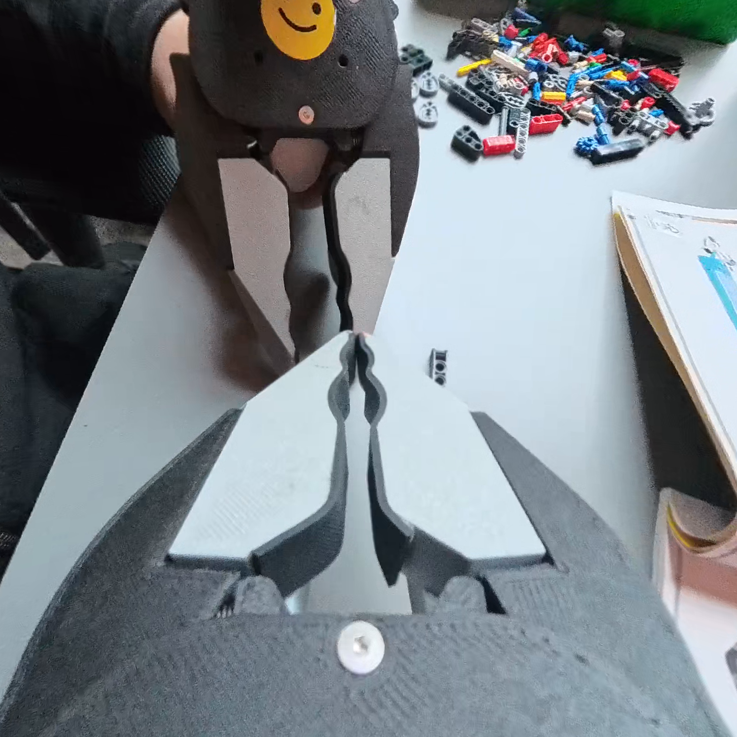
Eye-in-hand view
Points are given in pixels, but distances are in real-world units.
Straight-line distance, pixel (473, 323) to pixel (93, 122): 26 cm.
In the depth comparison of pixel (476, 397) and pixel (286, 42), the closer one is pixel (286, 42).
Between pixel (725, 192) and pixel (126, 290), the distance is 40 cm.
